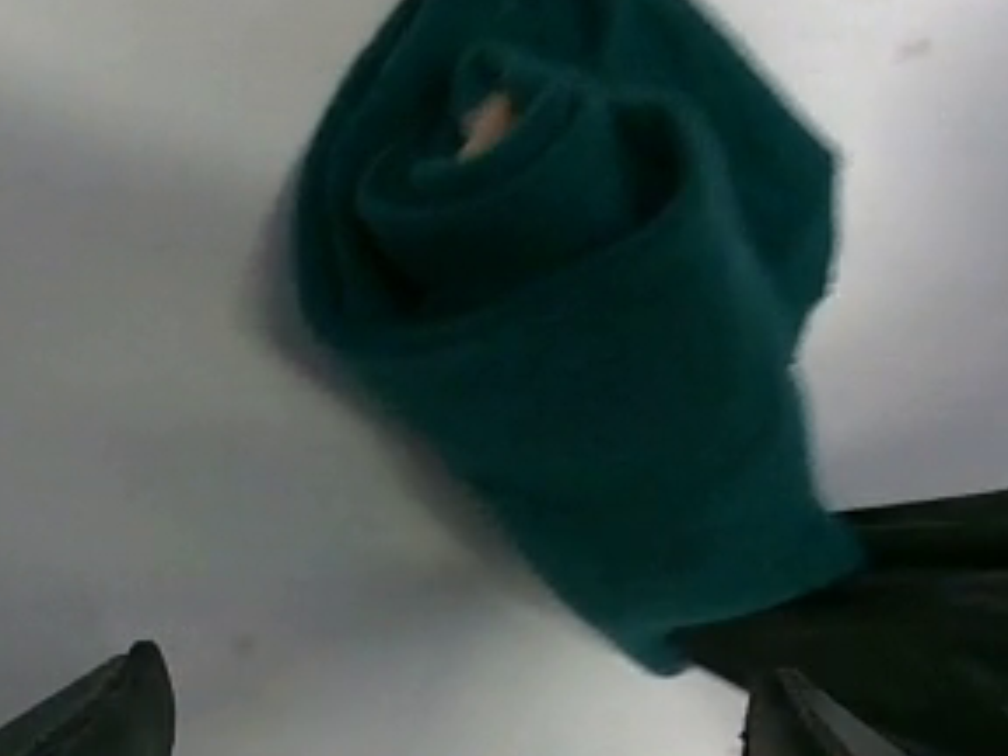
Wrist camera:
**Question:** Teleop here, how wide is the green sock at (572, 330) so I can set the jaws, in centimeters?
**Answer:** 8.1 cm.

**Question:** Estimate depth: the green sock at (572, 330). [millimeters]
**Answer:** 155 mm.

